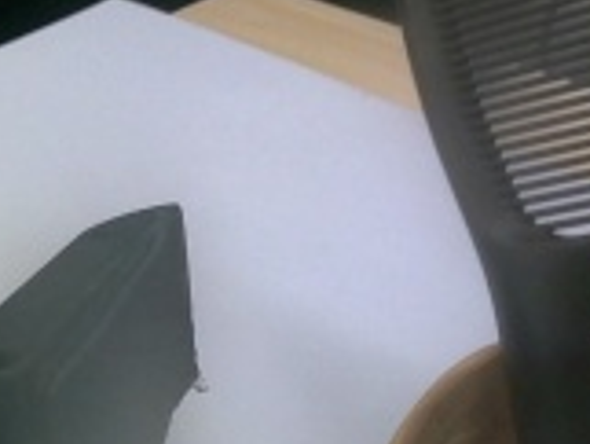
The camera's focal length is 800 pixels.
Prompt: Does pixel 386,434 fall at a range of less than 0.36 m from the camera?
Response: yes

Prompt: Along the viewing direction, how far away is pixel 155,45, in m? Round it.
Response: 0.43 m

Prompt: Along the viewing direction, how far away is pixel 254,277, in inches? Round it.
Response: 11 in

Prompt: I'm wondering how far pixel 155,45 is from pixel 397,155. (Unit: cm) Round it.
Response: 17 cm

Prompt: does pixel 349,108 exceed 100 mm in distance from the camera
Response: yes

